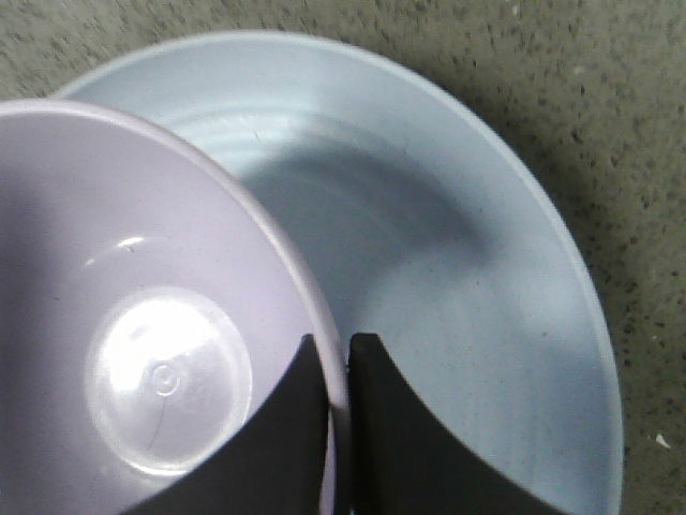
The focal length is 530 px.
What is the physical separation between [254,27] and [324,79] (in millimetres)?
63

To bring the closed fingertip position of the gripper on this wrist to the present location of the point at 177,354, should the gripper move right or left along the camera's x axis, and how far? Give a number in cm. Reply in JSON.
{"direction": "left", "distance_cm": 4.8}

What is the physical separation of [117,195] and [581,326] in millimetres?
126

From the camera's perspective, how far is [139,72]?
175 millimetres

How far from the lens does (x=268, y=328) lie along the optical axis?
0.146m

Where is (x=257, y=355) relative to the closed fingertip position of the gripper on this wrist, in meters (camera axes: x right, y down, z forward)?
(-0.024, 0.003, 0.031)

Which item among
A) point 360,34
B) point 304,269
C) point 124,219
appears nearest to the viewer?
point 304,269

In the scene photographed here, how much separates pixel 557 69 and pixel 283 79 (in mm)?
92

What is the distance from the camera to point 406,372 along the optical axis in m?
0.163

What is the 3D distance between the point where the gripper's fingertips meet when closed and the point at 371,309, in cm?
5.0

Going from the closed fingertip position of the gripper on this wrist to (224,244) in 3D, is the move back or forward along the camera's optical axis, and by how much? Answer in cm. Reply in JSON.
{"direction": "forward", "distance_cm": 2.1}

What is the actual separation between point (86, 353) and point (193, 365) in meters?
0.033

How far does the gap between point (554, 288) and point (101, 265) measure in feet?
0.424

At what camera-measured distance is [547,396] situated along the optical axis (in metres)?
0.144

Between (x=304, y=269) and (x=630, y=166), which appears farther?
(x=630, y=166)

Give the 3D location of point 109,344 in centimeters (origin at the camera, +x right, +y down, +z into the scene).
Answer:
(-7.0, 3.2, 16.2)

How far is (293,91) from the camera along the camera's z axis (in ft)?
0.562

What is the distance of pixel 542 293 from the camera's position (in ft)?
0.478

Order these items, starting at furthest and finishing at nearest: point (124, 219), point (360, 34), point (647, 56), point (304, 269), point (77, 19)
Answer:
point (77, 19) > point (360, 34) > point (647, 56) > point (124, 219) > point (304, 269)

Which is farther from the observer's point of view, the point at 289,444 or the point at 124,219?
the point at 124,219

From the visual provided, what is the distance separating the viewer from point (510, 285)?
0.153m

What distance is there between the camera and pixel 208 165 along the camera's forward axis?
0.354 feet

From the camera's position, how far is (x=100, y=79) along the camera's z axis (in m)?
0.173

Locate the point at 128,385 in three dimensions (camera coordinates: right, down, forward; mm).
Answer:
(-63, 44, 160)

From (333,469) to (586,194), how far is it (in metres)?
0.118

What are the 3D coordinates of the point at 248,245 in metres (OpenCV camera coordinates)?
(-0.024, 0.001, 0.136)

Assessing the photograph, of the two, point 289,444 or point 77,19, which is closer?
point 289,444
